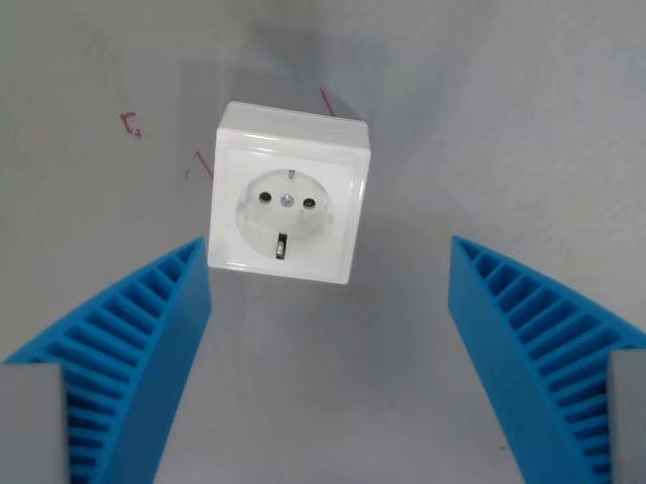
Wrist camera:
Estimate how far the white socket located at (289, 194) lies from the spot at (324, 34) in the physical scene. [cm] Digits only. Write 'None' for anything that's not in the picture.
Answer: 7.1
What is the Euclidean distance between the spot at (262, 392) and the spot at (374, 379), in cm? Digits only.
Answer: 6.4
